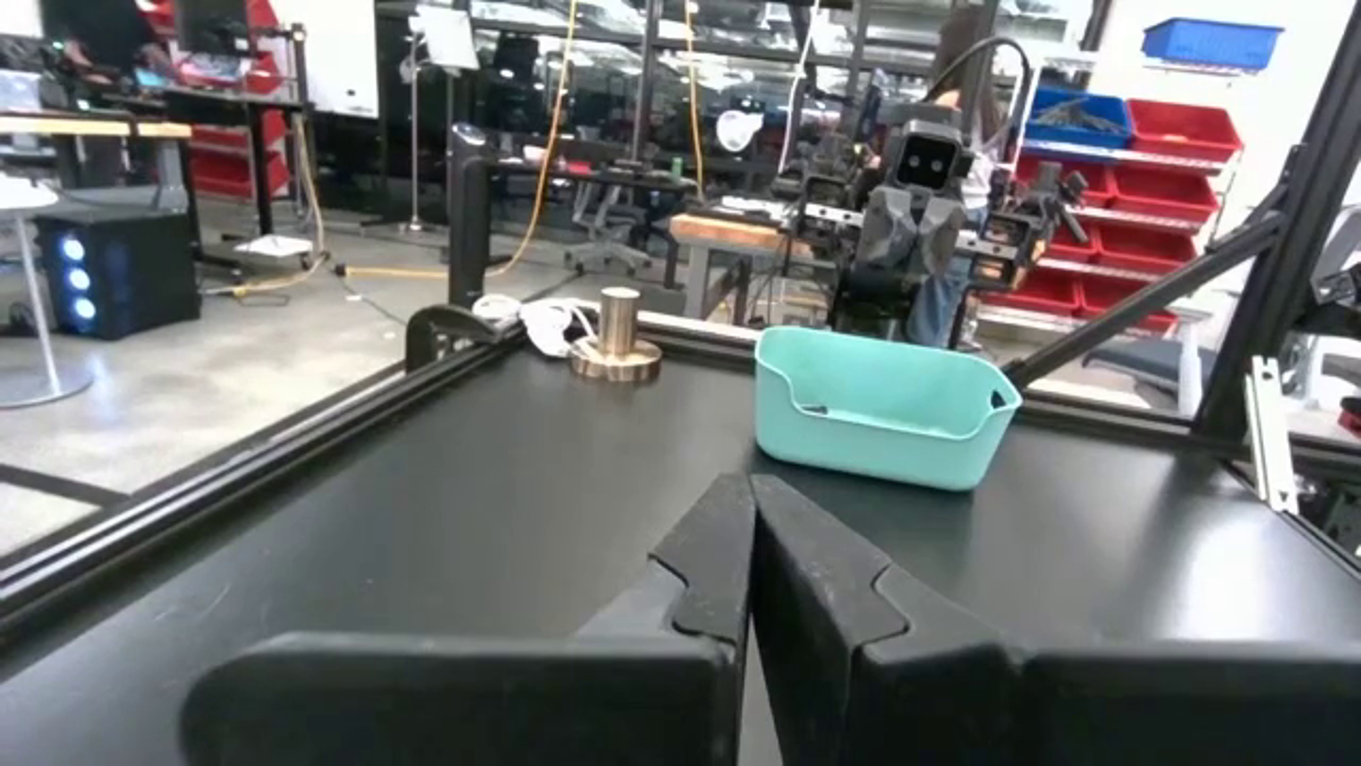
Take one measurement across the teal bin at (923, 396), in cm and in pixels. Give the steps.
Actual size: about 21.1 cm
Edge pixels: (757, 388), (1004, 429)
Size in pixels = sqrt((1004 - 757)^2 + (429 - 388)^2) = 250 px
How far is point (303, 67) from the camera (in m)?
4.486
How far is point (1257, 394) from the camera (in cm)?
75.0
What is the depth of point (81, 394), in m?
2.544
